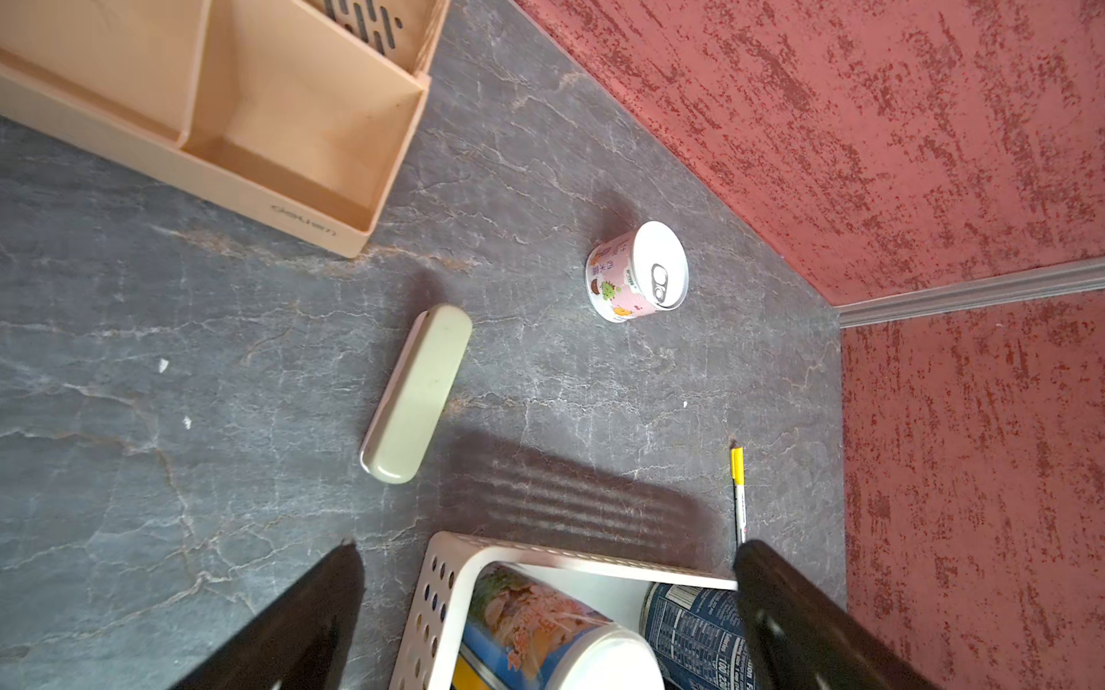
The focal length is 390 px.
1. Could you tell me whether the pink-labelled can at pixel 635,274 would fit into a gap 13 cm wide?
Yes
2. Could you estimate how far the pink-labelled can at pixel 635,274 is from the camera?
~32.5 cm
